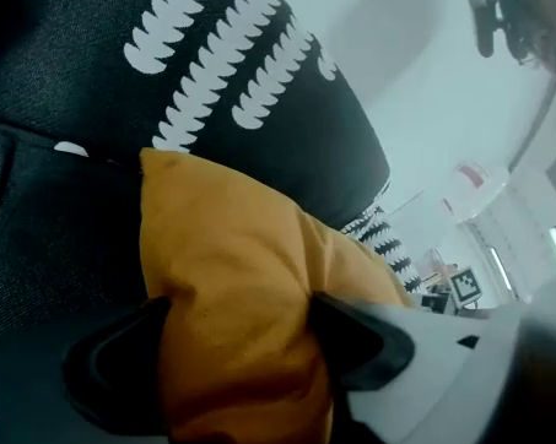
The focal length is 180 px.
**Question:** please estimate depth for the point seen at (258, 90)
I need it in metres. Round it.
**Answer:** 0.19 meters.

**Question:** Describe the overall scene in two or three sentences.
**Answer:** A wrist or gripper camera is close up to a mustard-yellow cushion, with the dark gripper fingers on either side of it. Behind it is dark upholstery or cushioning with a white scalloped leaf-like pattern. The tilted background shows a pale room with a black-and-white square marker and some clutter off to the right.

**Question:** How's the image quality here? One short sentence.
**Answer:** The left side is dark and shadowy, the background is bright and hazy, and the image is a bit soft.

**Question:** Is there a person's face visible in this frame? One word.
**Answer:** No

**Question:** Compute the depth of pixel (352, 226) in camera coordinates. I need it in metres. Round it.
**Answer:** The depth is 0.56 meters.

